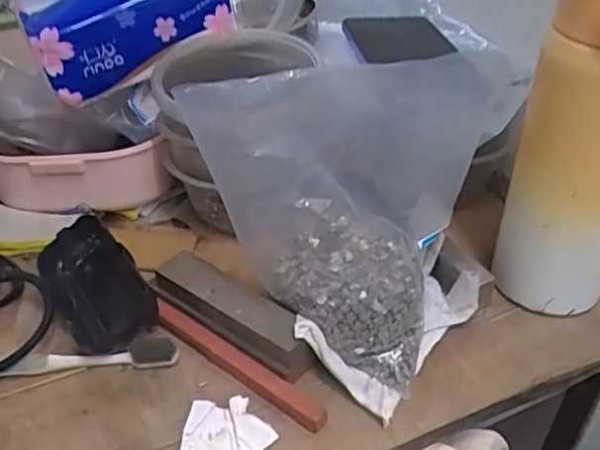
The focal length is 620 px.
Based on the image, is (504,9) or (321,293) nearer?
(321,293)

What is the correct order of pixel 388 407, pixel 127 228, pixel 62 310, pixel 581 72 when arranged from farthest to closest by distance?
1. pixel 127 228
2. pixel 62 310
3. pixel 388 407
4. pixel 581 72

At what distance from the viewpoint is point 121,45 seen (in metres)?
0.427

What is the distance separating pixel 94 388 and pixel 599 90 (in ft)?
1.036

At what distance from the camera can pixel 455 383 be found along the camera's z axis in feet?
1.155

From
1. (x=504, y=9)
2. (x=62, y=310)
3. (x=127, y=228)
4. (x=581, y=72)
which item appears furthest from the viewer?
(x=504, y=9)

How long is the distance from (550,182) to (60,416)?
301mm

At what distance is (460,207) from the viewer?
49.5cm

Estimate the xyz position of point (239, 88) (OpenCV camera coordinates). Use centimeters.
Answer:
(-2.8, -6.3, 28.9)

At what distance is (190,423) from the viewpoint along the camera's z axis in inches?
12.95

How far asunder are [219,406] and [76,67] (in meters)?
0.254

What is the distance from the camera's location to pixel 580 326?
389 mm

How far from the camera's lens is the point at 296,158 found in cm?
34.5

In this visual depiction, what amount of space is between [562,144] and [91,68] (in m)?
0.313

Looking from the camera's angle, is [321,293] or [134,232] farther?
[134,232]

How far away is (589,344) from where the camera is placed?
0.378 m

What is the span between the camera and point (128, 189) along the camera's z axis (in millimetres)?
467

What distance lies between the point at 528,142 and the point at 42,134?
331 millimetres

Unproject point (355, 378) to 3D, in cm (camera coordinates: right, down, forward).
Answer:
(3.1, 8.5, 34.4)

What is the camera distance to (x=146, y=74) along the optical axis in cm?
45.3

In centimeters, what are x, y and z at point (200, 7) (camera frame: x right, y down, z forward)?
(-7.2, -15.7, 44.8)

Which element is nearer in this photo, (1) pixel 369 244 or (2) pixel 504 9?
(1) pixel 369 244

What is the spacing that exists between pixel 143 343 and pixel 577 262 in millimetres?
264
